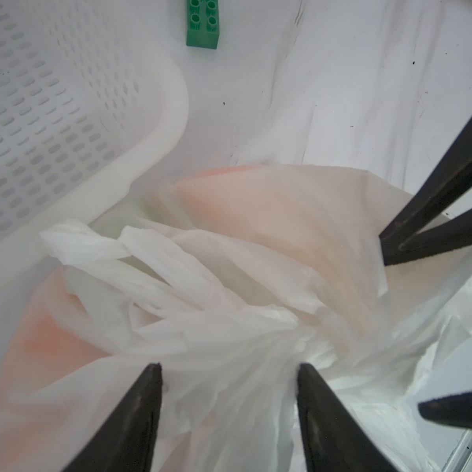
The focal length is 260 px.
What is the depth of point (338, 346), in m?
0.108
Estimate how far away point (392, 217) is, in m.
0.129
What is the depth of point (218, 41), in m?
0.279
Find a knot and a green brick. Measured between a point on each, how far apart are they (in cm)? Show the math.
Knot: pixel (292, 327), depth ≈ 10.4 cm
Green brick: pixel (203, 24), depth ≈ 25.9 cm
Offset across the image ≈ 22.9 cm
Depth offset = 25.9 − 10.4 = 15.5 cm
Distance = √(offset across the image² + depth offset²) = √(22.9² + 15.5²) = 27.7 cm
